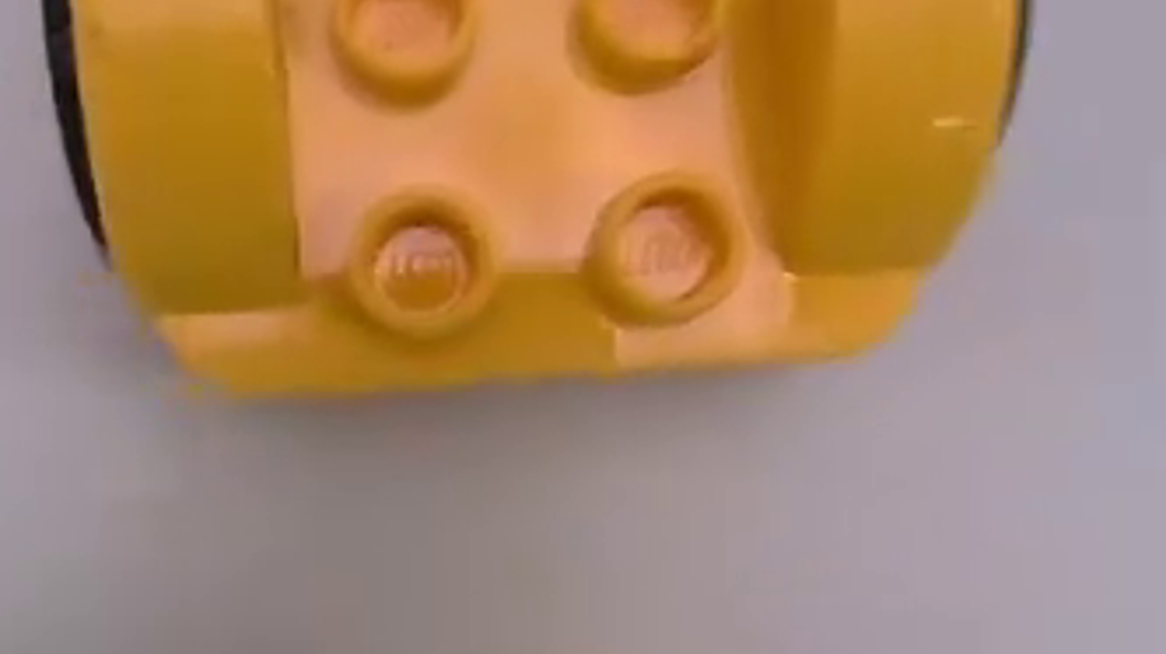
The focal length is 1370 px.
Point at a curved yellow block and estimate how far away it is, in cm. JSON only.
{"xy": [180, 75], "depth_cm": 7.8}
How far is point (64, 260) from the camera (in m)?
0.109
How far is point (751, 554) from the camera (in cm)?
11.1
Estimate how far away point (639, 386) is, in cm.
11.0
